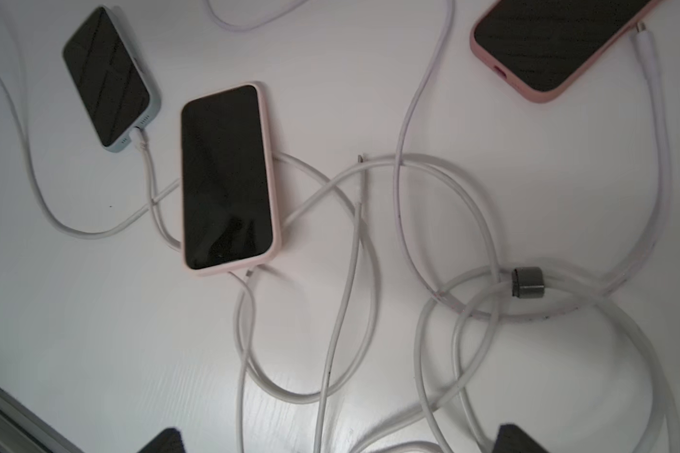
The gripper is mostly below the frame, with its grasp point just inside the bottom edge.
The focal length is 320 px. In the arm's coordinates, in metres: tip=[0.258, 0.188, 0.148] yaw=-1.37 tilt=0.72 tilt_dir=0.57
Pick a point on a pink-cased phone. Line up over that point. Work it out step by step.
Pink-cased phone: pixel (538, 96)
Where the gripper would land: (405, 383)
Gap right in the image ≈ 0.095 m
Gap up in the image ≈ 0.178 m
Image right, in the arm's axes = (cos(yaw), sin(yaw)) = (cos(-1.37), sin(-1.37)) = (0.199, -0.980)
Image up, in the arm's axes = (-sin(yaw), cos(yaw)) = (0.980, 0.199)
Move = gap right × image right + gap up × image up = 0.095 × (0.199, -0.980) + 0.178 × (0.980, 0.199) = (0.193, -0.058) m
Target = tip + move = (0.258, 0.188) + (0.193, -0.058) = (0.451, 0.130) m
Distance to move = √(0.193² + (-0.058)²) = 0.202 m
Lined up before the move (within 0.02 m)? 0.202 ≥ 0.02, so no
